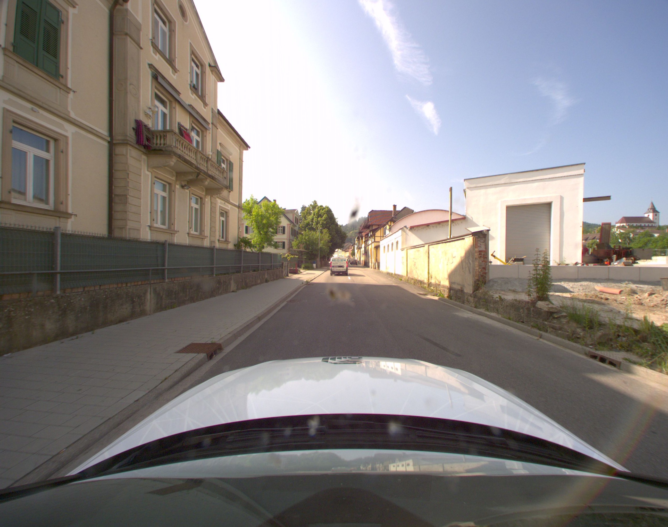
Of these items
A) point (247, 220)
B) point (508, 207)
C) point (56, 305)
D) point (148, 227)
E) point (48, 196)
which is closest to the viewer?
point (56, 305)

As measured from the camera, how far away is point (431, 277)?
42.1ft

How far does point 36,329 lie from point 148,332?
1.40 m

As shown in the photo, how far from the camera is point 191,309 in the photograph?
22.8 feet

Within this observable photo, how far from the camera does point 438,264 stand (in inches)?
472

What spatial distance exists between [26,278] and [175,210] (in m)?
8.24

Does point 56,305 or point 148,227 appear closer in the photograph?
point 56,305

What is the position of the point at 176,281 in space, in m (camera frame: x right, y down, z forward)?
(-4.59, 0.55, 7.09)

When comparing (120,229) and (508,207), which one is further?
(508,207)

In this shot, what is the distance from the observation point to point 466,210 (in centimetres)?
1739

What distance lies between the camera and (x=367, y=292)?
12.1m

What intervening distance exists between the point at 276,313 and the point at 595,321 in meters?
7.27

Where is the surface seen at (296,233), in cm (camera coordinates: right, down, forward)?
(-1017, -696, 6072)

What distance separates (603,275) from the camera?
8.53 meters

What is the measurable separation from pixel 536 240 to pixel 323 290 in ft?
45.8

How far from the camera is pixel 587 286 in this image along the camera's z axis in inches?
319

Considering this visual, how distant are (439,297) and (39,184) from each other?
44.7 feet

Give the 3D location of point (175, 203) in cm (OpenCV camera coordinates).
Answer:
(-740, -260, 1132)

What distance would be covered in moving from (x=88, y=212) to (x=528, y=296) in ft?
43.2

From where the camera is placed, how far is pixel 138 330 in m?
4.78

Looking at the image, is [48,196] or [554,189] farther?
[554,189]

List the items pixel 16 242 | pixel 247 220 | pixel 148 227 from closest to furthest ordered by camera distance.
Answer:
1. pixel 16 242
2. pixel 148 227
3. pixel 247 220

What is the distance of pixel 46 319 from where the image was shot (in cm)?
398
